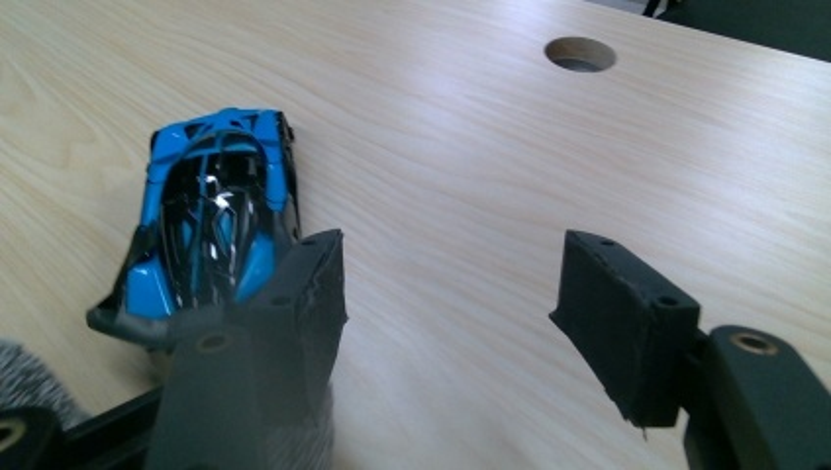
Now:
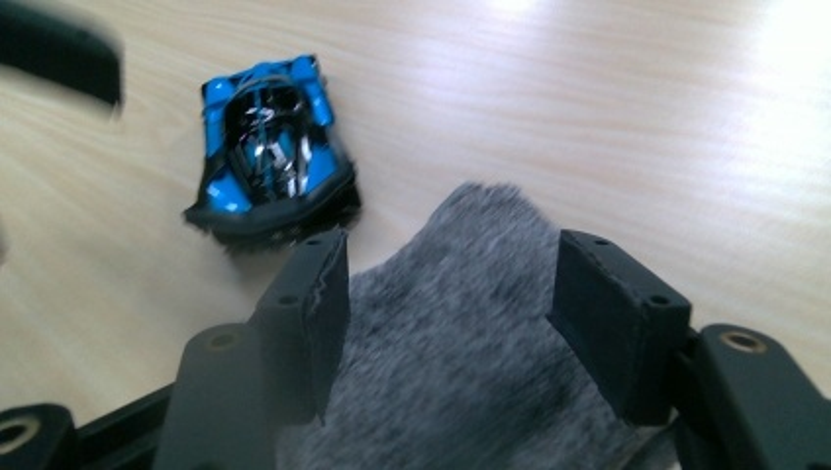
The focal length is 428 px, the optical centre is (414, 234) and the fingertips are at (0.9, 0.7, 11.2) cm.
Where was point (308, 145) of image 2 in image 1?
[251, 233]
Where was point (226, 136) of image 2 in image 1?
[163, 206]
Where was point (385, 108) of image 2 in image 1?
[353, 178]
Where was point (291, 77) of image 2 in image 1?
[253, 134]
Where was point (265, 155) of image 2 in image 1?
[199, 241]
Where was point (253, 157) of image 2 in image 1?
[187, 241]
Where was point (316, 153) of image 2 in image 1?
[258, 242]
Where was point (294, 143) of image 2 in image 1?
[236, 228]
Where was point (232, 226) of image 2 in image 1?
[146, 339]
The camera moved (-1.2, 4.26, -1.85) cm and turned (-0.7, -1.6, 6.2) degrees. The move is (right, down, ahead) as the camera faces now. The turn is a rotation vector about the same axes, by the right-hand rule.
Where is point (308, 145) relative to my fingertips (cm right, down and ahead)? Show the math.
Same point in image 1: (251, 233)
Lens distortion: small
With the camera's turn undone = (251, 233) rotated by (0.7, 1.6, -6.2) degrees = (265, 245)
Parallax in y = 245 − 145 = 100 px
Pixels from centre = 245 − 234 = 11 px
Depth = (focal length × move down − pixels from centre × move ahead) ÷ parallax = (428 × 4.26 − 11 × (-1.85)) ÷ 100 = (1823.28 − (-20.35)) ÷ 100 = 1843.63 ÷ 100 = 18.4 cm
Right of the camera = (x − centre x) × depth ÷ focal length = (308 − 414) × 18.4 ÷ 428 = -4.6 cm
Down from the camera = (y − centre y) × depth ÷ focal length = (145 − 234) × 18.4 ÷ 428 = -3.8 cm
From the fingertips = (right, down, depth) − fingertips = (-4.6, -3.8, 18.4) − (0.9, 0.7, 11.2) = (-5.5, -4.5, 7.2) cm
Between the fingers? no
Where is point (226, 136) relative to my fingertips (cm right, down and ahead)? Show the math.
Same point in image 1: (163, 206)
Lens distortion: small
With the camera's turn undone = (163, 206) rotated by (0.7, 1.6, -6.2) degrees = (177, 227)
Parallax in y = 227 − 136 = 91 px
Pixels from centre = 227 − 234 = -7 px
Depth = (focal length × move down − pixels from centre × move ahead) ÷ parallax = (428 × 4.26 − (-7) × (-1.85)) ÷ 91 = (1823.28 − 12.95) ÷ 91 = 1810.33 ÷ 91 = 19.9 cm
Right of the camera = (x − centre x) × depth ÷ focal length = (226 − 414) × 19.9 ÷ 428 = -8.7 cm
Down from the camera = (y − centre y) × depth ÷ focal length = (136 − 234) × 19.9 ÷ 428 = -4.6 cm
From the fingertips = (right, down, depth) − fingertips = (-8.7, -4.6, 19.9) − (0.9, 0.7, 11.2) = (-9.6, -5.3, 8.7) cm
Between the fingers? no
